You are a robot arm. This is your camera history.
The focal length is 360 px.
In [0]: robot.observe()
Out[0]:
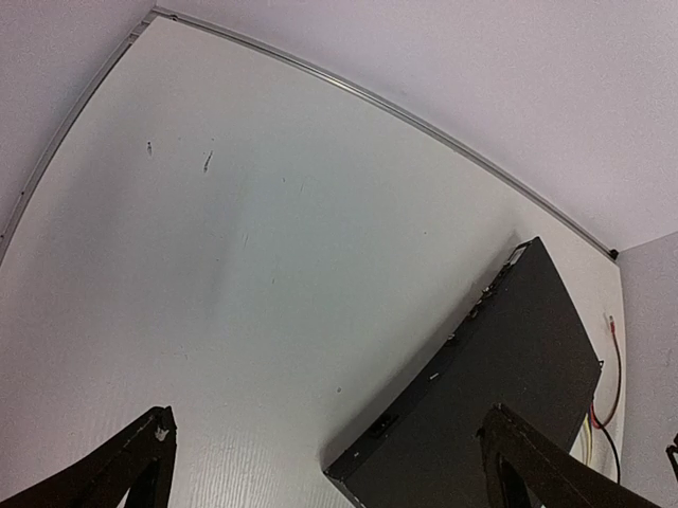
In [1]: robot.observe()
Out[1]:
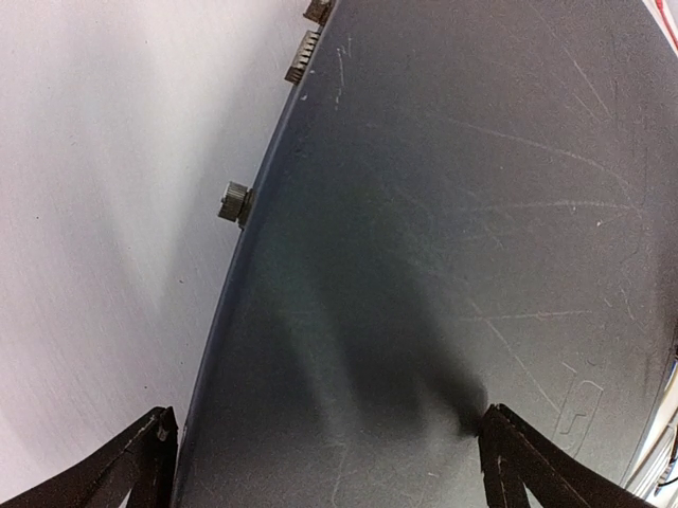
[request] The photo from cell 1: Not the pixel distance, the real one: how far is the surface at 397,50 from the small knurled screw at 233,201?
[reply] 2.2 inches
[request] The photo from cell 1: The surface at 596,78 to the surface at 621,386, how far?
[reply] 5.8 inches
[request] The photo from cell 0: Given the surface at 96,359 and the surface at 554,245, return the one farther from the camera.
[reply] the surface at 554,245
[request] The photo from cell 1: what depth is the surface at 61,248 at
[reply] 3.7 inches
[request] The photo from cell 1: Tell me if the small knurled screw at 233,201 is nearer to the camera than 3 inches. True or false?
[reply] false
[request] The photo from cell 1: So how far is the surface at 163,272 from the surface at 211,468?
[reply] 2.4 inches
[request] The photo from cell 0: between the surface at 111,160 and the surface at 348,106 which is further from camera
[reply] the surface at 348,106
